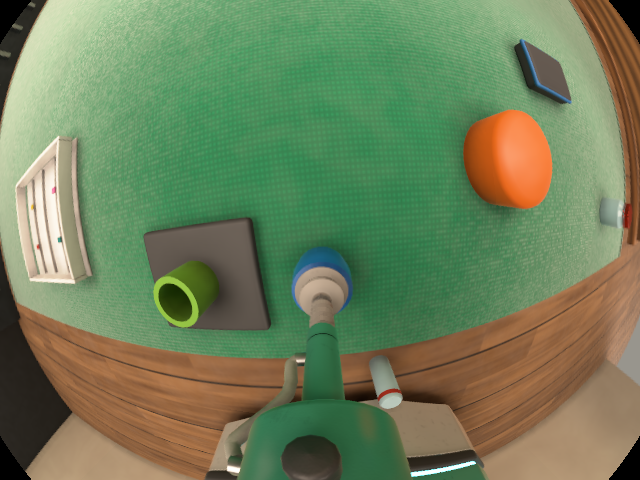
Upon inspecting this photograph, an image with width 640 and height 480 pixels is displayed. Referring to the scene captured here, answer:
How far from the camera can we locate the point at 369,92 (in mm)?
216

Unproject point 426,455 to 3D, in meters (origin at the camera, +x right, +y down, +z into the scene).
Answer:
(0.136, 0.275, 0.171)

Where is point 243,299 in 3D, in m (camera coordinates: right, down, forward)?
(-0.089, 0.069, 0.248)

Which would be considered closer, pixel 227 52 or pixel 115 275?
pixel 227 52

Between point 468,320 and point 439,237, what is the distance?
5.97 inches

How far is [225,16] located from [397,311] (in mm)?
475

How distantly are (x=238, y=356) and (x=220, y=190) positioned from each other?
0.23 metres

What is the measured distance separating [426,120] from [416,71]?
0.225 feet

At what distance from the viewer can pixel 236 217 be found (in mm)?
246

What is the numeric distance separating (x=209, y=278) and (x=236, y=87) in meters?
0.22

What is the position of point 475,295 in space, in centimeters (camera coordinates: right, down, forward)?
(22.7, 8.1, 27.0)

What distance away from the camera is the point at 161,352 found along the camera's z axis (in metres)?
0.30

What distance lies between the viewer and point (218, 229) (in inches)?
9.06

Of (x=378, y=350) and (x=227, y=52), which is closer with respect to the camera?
(x=227, y=52)

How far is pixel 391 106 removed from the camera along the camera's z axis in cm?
21.9

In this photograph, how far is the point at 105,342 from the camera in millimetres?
303

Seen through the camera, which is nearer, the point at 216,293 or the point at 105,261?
the point at 216,293

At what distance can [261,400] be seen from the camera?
315 millimetres

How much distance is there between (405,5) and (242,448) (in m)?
0.69

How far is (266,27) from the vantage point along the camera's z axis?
0.633 feet

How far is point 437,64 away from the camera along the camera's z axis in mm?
203
